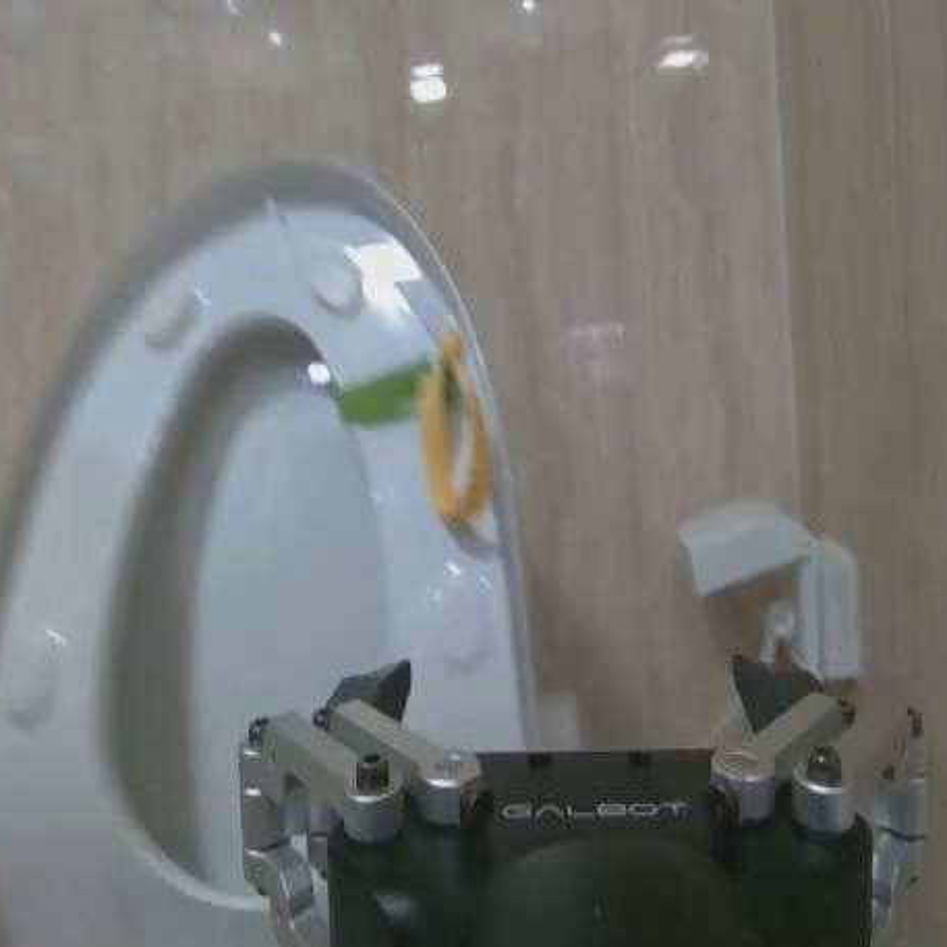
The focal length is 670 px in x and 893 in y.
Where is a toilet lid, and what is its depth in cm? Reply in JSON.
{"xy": [226, 548], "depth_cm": 50.1}
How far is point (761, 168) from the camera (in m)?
0.730
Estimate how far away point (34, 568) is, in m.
0.453
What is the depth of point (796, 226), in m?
0.701
